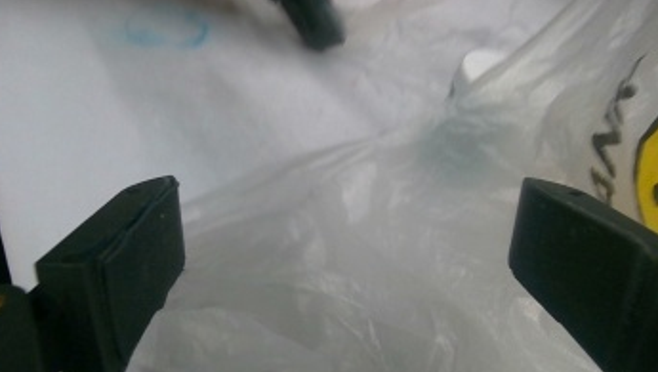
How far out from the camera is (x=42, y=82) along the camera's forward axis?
0.20m

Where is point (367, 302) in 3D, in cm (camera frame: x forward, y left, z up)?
(17.4, -1.6, -4.9)

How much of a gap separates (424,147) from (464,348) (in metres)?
0.11

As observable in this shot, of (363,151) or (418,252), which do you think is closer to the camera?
(418,252)

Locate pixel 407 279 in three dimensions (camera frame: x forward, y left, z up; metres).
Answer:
(0.184, -0.034, -0.041)

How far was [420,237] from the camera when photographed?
0.20m

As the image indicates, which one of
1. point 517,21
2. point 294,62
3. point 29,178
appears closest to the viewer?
point 29,178

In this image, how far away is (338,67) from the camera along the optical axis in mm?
259

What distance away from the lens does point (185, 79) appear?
0.735 feet

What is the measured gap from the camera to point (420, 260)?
0.19m

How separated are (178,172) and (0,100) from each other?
0.09 meters

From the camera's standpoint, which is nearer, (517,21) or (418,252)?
(418,252)

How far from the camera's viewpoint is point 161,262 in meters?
0.08

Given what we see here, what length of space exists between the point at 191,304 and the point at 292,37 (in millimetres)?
181

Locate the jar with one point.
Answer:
[475, 65]

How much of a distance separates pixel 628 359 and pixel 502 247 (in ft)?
0.47

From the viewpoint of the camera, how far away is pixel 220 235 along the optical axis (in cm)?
17.6

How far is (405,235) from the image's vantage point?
0.647 ft
